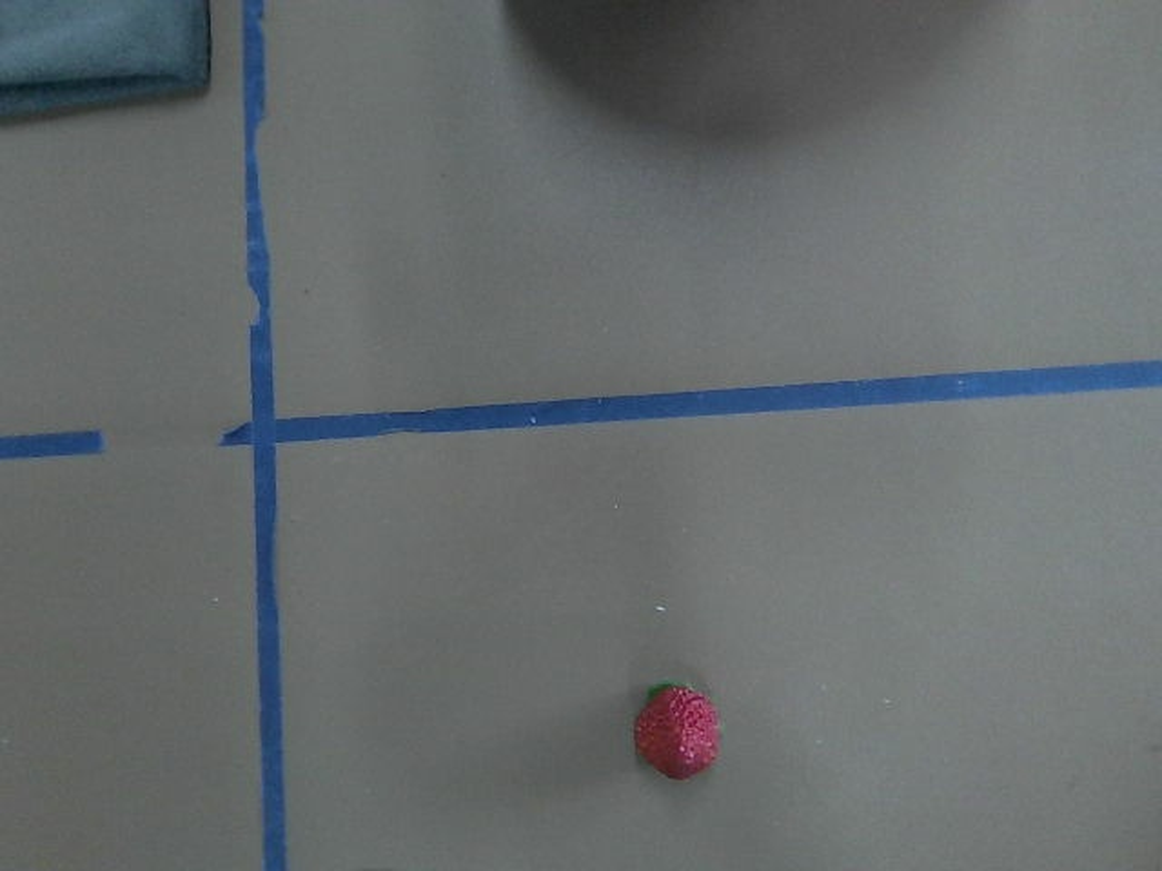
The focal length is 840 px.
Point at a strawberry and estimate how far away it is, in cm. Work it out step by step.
Position in the image: (676, 730)
Opposite edges: (641, 713), (717, 751)
Apparent span = √((717 - 641)² + (751 - 713)²) = 85 px
Real span ≈ 3.0 cm
Distance from the camera = focal length × real span / apparent span = 840 × 3.0 / 85 = 29.6 cm
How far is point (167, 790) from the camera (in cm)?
34.4
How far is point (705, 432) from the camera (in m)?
0.33
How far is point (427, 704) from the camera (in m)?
0.34
